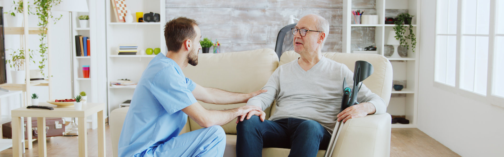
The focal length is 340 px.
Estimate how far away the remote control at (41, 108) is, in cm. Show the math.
Opposite edges: (26, 106), (53, 108)
Physical size across the view ≈ 18.1 cm
Size in the image = √((53 − 26)² + (108 − 106)²) = 27 px
Depth = focal length × physical size / size in the image = 340 × 18.1 / 27 = 227.9 cm
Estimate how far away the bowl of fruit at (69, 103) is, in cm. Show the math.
Opposite edges: (47, 102), (86, 102)
Physical size across the view ≈ 26.8 cm
Size in the image = 86 − 47 = 39 px
Depth = focal length × physical size / size in the image = 340 × 26.8 / 39 = 233.6 cm
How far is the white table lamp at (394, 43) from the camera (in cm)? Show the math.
Opposite edges: (391, 30), (393, 57)
Physical size across the view ≈ 30.4 cm
Size in the image = √((393 − 391)² + (57 − 30)²) = 27 px
Depth = focal length × physical size / size in the image = 340 × 30.4 / 27 = 382.8 cm
